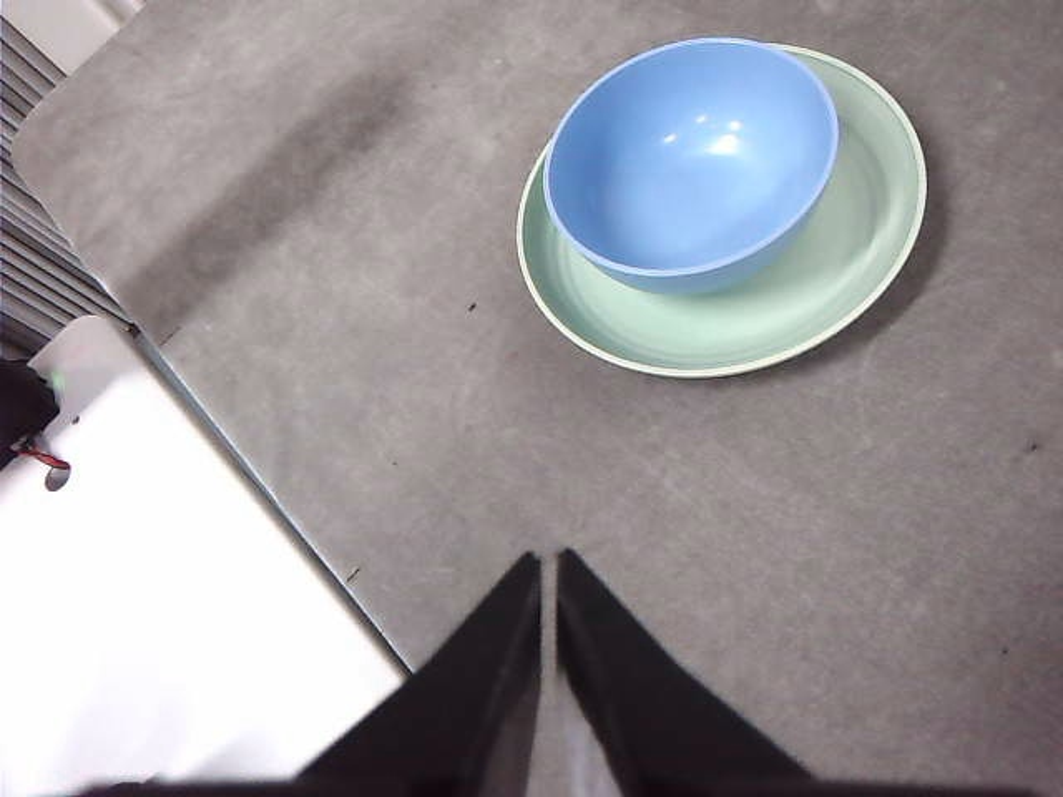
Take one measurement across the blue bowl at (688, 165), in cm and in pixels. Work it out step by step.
Real size ≈ 13.6 cm
Edges: (611, 274), (768, 45)
Apparent size = sqrt((768 - 611)^2 + (274 - 45)^2) = 278 px
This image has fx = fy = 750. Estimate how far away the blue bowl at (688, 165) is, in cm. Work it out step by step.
Depth = focal length * real size / apparent size = 750 * 13.6 / 278 = 36.7 cm
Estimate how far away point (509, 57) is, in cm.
49.5
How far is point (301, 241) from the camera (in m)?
0.482
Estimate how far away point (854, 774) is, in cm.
28.2
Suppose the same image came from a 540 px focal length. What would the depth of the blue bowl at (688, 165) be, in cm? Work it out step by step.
Depth = focal length * real size / apparent size = 540 * 13.6 / 278 = 26.4 cm
